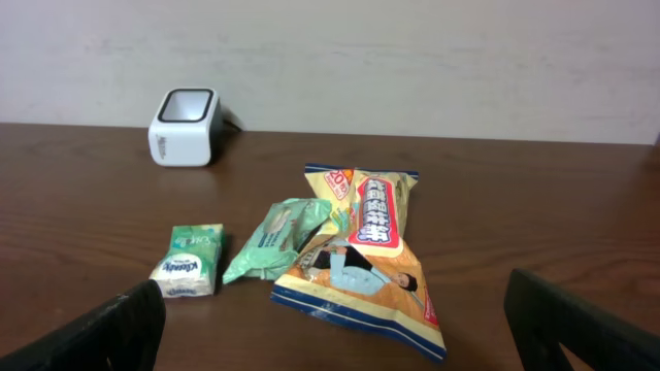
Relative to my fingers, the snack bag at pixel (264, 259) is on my left.
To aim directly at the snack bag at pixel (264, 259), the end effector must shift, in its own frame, down.
